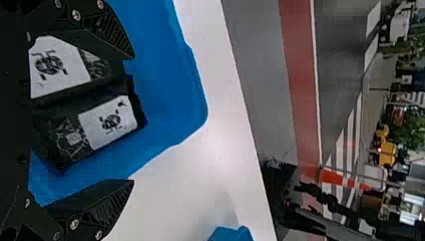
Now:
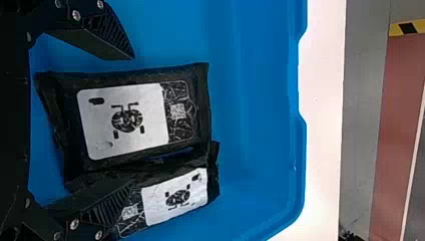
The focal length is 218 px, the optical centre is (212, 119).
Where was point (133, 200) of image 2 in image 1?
[74, 126]
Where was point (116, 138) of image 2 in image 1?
[44, 79]
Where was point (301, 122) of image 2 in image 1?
[187, 47]
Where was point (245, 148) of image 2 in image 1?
[157, 82]
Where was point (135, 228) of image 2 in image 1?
[83, 152]
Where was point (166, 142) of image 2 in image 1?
[89, 79]
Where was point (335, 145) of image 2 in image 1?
[232, 74]
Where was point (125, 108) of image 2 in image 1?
[45, 56]
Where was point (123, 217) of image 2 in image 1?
[70, 142]
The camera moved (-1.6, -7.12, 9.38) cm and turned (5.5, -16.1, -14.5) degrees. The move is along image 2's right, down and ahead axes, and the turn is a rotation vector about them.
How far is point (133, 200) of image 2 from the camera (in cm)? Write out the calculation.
Same point in image 1: (74, 126)
Lens distortion: small
Without the rotation = (74, 126) rotated by (-5.5, 16.1, 14.5) degrees = (148, 121)
Parallax in y = 121 − 200 = -79 px
Pixels from centre = 121 − 119 = 2 px
Depth = (focal length × move down − pixels from centre × move ahead) ÷ parallax = (218 × (-7.12) − 2 × 9.38) ÷ (-79) = (-1552.16 − 18.76) ÷ (-79) = -1570.92 ÷ (-79) = 19.9 cm
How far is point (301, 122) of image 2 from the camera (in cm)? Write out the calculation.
Same point in image 1: (187, 47)
Lens distortion: small
Without the rotation = (187, 47) rotated by (-5.5, 16.1, 14.5) degrees = (264, 72)
Parallax in y = 72 − 122 = -50 px
Pixels from centre = 72 − 119 = -47 px
Depth = (focal length × move down − pixels from centre × move ahead) ÷ parallax = (218 × (-7.12) − (-47) × 9.38) ÷ (-50) = (-1552.16 − (-440.86)) ÷ (-50) = -1111.3 ÷ (-50) = 22.2 cm
